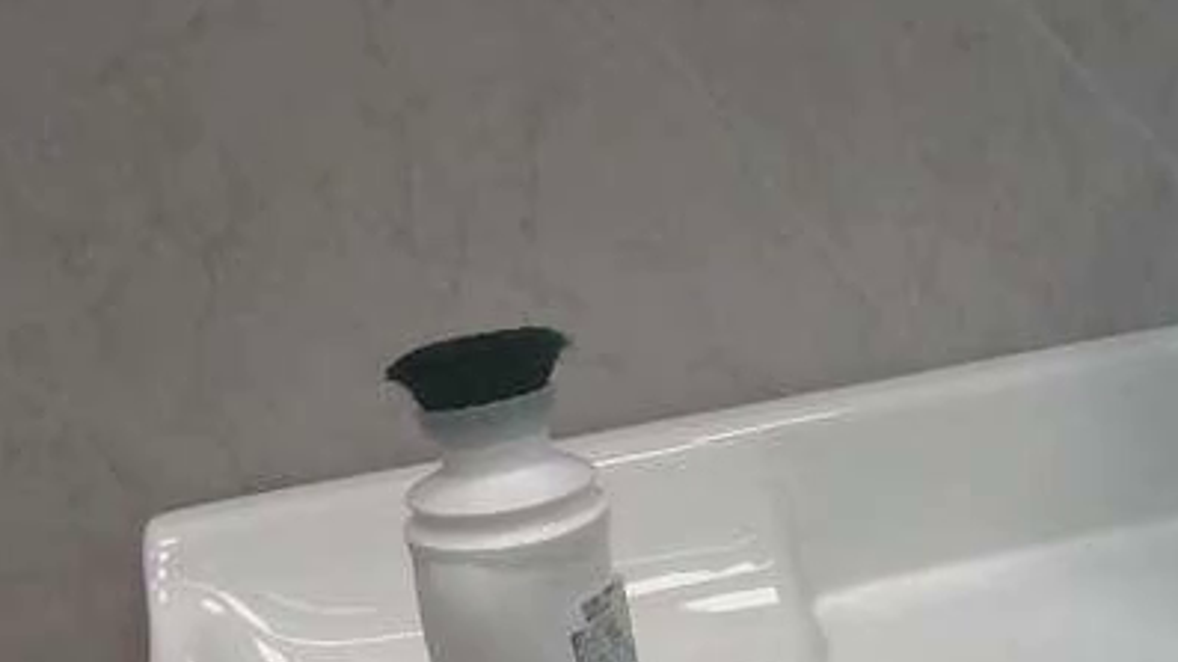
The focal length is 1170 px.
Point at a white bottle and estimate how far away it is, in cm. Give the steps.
Position in the image: (517, 583)
Edges: (421, 602), (614, 569)
Apparent span = √((614 − 421)² + (602 − 569)²) = 196 px
Physical span ≈ 3.6 cm
Distance = focal length × physical span ÷ apparent span = 1170 × 3.6 ÷ 196 = 21.5 cm
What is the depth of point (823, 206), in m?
0.412
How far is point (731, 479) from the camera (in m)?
0.406
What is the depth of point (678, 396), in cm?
42.4
